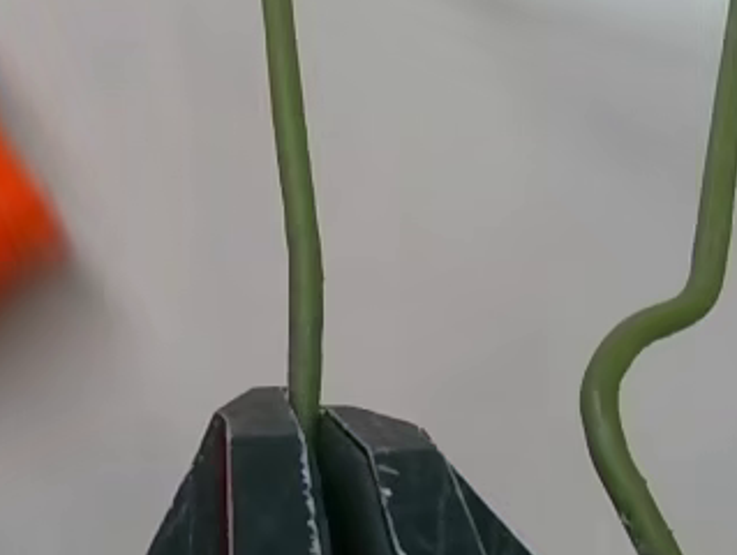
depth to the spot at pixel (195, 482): 7.4cm
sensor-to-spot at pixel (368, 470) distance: 7.3cm
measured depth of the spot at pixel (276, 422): 7.9cm
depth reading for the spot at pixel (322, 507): 7.0cm
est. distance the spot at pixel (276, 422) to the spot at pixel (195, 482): 0.9cm
